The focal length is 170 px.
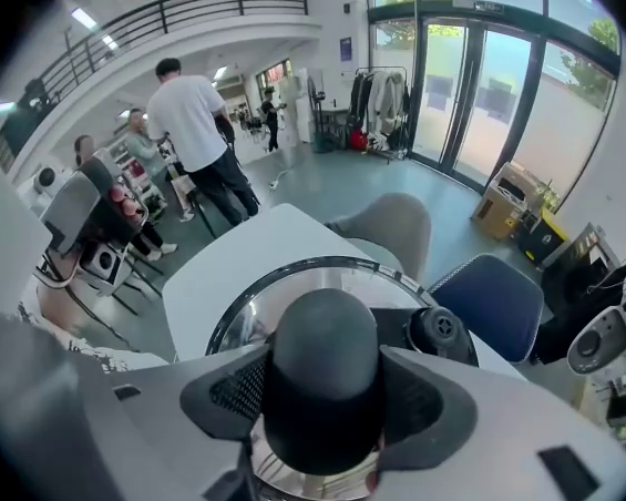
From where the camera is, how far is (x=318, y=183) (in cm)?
274.1

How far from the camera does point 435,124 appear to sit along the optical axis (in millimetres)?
2282

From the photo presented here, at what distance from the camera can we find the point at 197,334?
0.43 meters

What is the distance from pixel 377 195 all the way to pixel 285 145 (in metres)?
3.71

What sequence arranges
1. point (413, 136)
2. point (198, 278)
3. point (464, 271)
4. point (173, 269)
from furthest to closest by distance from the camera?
1. point (413, 136)
2. point (173, 269)
3. point (198, 278)
4. point (464, 271)

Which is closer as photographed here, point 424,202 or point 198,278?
point 198,278

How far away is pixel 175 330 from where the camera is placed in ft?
1.47

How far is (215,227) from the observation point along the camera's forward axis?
2.28 m

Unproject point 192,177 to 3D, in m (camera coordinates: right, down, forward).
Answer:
(-1.235, -0.760, 1.482)

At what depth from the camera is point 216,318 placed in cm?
46.4

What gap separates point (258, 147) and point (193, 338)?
18.183ft

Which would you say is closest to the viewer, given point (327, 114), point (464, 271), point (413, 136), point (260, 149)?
point (464, 271)

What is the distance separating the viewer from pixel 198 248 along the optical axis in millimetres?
2056

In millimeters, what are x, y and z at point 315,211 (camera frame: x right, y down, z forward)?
(27, -530, 2244)

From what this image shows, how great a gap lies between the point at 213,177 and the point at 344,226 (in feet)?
4.99

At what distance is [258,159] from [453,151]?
4.38 metres

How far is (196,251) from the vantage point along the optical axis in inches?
80.26

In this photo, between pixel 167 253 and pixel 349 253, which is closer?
pixel 349 253

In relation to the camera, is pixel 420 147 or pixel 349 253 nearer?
pixel 349 253

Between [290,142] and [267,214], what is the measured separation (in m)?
5.16

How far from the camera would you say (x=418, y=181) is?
2.54m

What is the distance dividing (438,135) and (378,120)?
1.18 metres

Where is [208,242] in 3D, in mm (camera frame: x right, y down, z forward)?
(-1407, -132, 2100)
